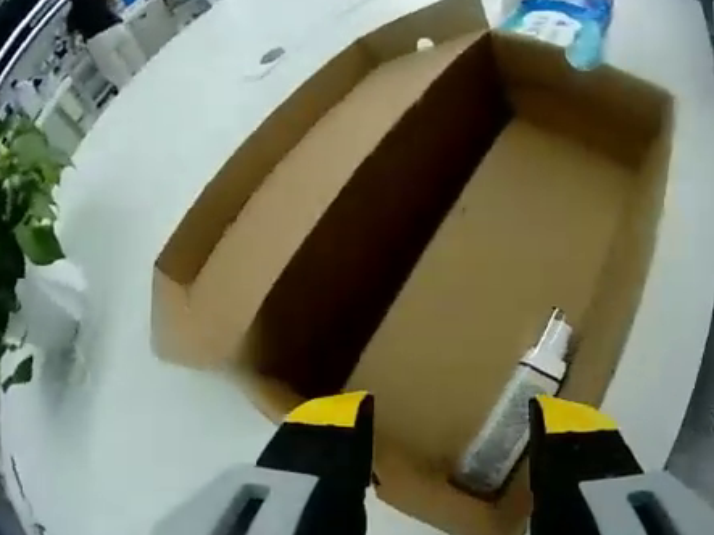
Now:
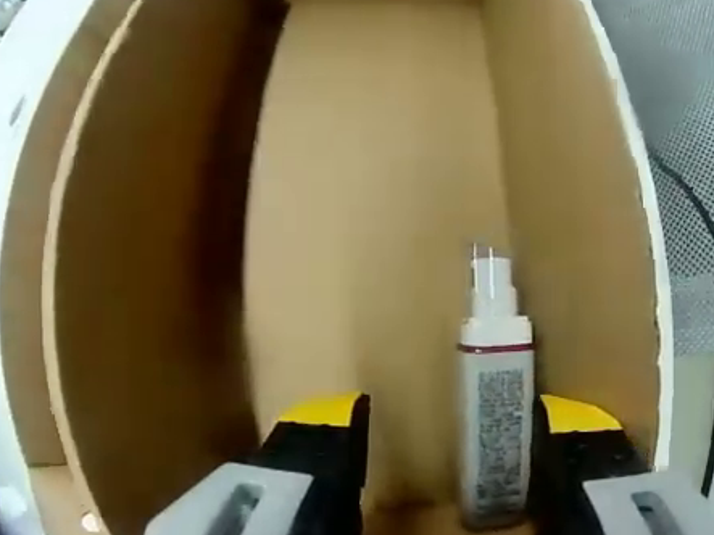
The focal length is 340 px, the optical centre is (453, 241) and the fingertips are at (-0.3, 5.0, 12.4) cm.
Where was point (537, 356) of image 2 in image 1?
[560, 389]
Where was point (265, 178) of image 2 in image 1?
[445, 234]
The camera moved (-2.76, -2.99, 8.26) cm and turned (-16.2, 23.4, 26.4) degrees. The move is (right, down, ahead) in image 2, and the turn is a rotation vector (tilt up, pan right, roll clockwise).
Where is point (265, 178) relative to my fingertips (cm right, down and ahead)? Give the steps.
Same point in image 1: (445, 234)
Lens distortion: too large to triangulate
Estimated depth: about 14.0 cm
Right of the camera: about -8.8 cm
Down from the camera: about -3.0 cm
From the fingertips = (right, down, depth) - fingertips = (-8.8, -3.0, 14.0) - (-0.3, 5.0, 12.4) = (-8.5, -8.0, 1.6) cm
Between the fingers? no
